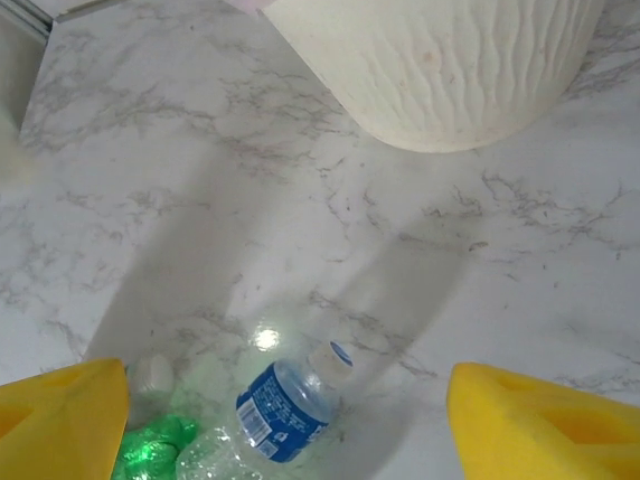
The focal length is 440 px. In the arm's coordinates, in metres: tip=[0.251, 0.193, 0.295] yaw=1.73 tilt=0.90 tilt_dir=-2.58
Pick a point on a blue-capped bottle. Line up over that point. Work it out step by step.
Blue-capped bottle: at (289, 404)
Where the gripper would land: (457, 388)
Gap right in the picture ≈ -0.110 m
Gap up in the picture ≈ -0.012 m
Picture right, in the arm's axes = (cos(yaw), sin(yaw)) = (cos(1.73), sin(1.73)) = (-0.159, 0.987)
Picture up, in the arm's axes = (-sin(yaw), cos(yaw)) = (-0.987, -0.159)
Move = gap right × picture right + gap up × picture up = -0.110 × (-0.159, 0.987) + (-0.012) × (-0.987, -0.159) = (0.029, -0.107) m
New position = tip + move = (0.251, 0.193) + (0.029, -0.107) = (0.280, 0.086) m
Length of the move = √(0.029² + (-0.107)²) = 0.111 m
Lined up before the move (within 0.02 m)? 0.111 ≥ 0.02, so no
